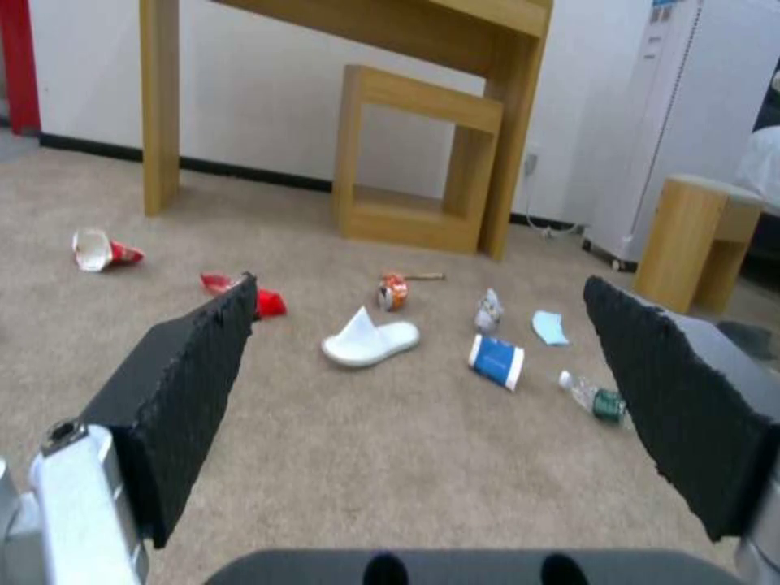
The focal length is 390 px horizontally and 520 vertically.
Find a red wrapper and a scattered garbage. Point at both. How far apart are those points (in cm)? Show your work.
Red wrapper: pixel (269, 305), depth ≈ 93.5 cm
Scattered garbage: pixel (494, 358), depth ≈ 90.4 cm
Offset in the image plane ≈ 54.1 cm
Depth offset = 93.5 − 90.4 = 3.1 cm
Total distance = √(offset in the image plane² + depth offset²) = √(54.1² + 3.1²) = 54.2 cm
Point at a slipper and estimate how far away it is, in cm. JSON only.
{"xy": [364, 344], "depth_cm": 86.8}
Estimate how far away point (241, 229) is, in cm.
137.6
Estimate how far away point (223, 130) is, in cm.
185.9
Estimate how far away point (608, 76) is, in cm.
227.1
